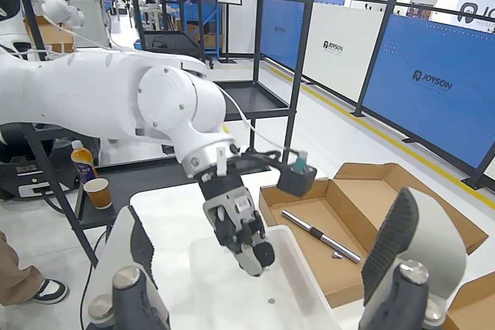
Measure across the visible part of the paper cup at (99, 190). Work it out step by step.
True size ≈ 9.9 cm
Edge pixels: (92, 179), (109, 206)
Apparent size = √((109 - 92)² + (206 - 179)²) = 32 px
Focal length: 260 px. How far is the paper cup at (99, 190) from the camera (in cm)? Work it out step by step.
Depth = focal length × true size / apparent size = 260 × 9.9 / 32 = 80.4 cm
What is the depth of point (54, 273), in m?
0.944
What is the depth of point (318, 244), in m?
0.584
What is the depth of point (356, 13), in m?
2.356
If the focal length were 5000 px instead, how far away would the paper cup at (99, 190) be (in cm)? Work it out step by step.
Depth = focal length × true size / apparent size = 5000 × 9.9 / 32 = 1546.9 cm
